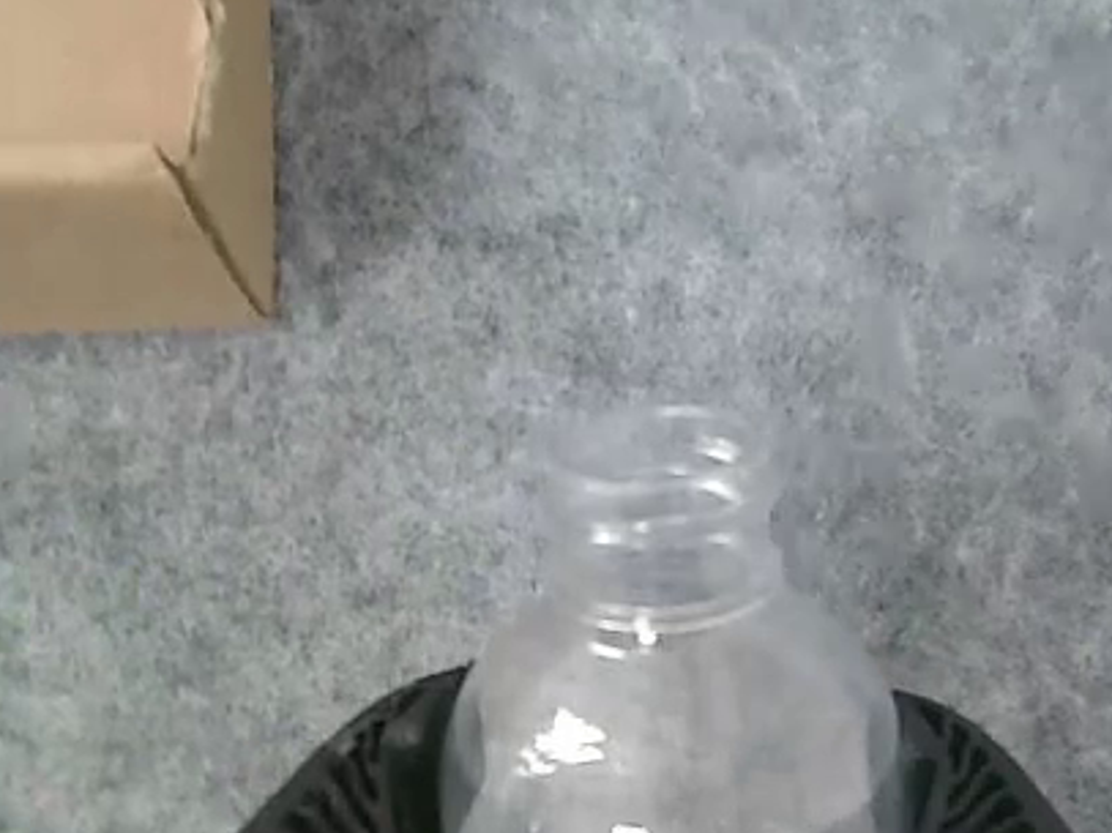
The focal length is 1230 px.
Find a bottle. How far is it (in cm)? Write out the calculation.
Pixel: (676, 801)
Opposite edges: (443, 792), (900, 792)
Size in pixels = 900 - 443 = 457 px
Physical size ~ 4.5 cm
Depth = focal length * physical size / size in pixels = 1230 * 4.5 / 457 = 12.1 cm
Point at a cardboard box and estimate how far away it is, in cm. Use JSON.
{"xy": [45, 45], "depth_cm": 20.1}
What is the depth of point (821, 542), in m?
0.205
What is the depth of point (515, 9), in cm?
21.6
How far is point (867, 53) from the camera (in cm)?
22.4
